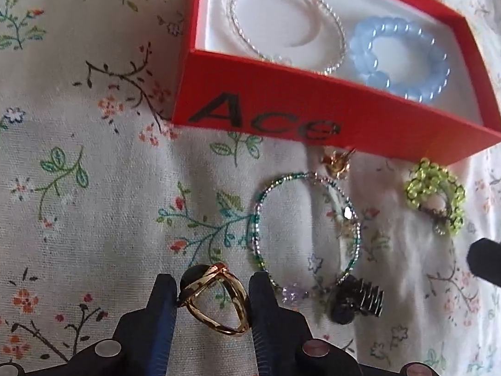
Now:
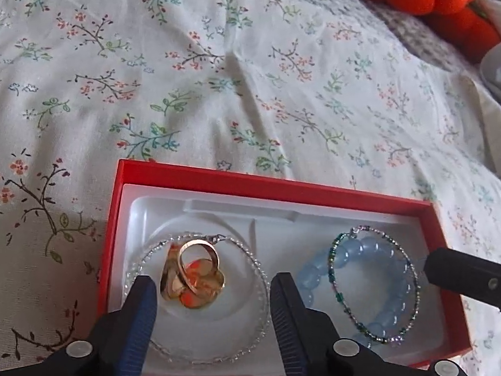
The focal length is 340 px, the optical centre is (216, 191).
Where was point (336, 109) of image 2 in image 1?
out of view
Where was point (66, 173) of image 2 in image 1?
out of view
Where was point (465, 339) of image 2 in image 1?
[499, 130]
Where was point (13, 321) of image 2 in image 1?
[87, 57]
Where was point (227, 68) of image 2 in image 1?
out of view
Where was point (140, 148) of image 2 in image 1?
out of view
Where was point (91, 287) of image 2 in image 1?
[165, 32]
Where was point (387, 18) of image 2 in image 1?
out of view
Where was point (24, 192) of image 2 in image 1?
out of view
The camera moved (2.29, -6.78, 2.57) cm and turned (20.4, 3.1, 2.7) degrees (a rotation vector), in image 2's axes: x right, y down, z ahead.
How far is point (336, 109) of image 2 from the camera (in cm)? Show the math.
Match in image 1: out of view, so can't triangulate
Depth by eye ≈ 32.9 cm
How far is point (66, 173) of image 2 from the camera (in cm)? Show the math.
Match in image 1: out of view, so can't triangulate
Depth by eye ≈ 18.5 cm
